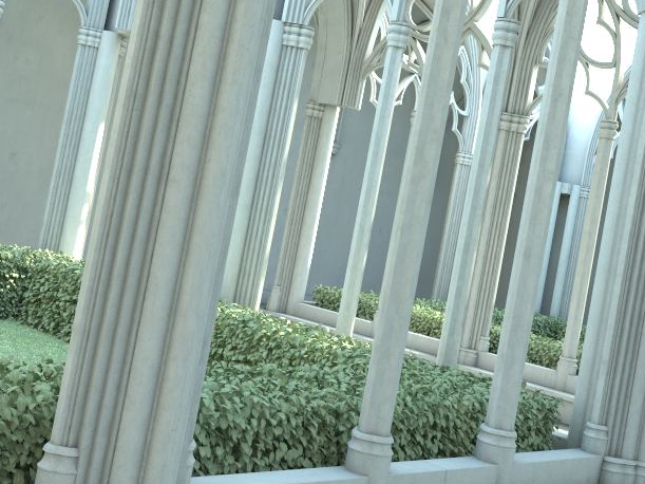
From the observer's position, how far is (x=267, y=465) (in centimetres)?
542

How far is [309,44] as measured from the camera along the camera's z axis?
10.3m

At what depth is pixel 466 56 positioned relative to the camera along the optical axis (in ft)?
63.1

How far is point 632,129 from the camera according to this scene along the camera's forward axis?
742cm

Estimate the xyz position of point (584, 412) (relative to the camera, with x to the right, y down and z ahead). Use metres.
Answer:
(2.06, 1.33, 7.44)

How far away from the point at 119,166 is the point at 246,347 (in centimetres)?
532

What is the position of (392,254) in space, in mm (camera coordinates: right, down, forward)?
(387, 66, 5208)

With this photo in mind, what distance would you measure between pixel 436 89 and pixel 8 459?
9.48ft

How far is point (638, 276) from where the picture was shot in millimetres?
7158

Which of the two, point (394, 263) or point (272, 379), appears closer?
point (394, 263)

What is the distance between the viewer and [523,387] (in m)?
7.40

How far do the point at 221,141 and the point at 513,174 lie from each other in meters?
10.4

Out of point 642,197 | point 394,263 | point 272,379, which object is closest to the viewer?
point 394,263

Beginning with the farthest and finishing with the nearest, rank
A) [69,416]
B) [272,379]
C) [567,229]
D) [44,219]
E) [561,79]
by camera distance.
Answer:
[567,229] > [44,219] > [561,79] > [272,379] > [69,416]

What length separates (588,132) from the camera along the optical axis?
22484 millimetres

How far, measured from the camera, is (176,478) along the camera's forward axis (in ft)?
13.6

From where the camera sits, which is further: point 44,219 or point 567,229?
point 567,229

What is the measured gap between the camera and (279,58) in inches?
407

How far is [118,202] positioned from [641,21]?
5.28 m

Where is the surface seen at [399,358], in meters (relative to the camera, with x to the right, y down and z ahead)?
(0.43, 0.64, 5.21)

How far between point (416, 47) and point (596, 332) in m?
8.74

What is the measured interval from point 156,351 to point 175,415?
27cm

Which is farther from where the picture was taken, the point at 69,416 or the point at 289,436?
the point at 289,436
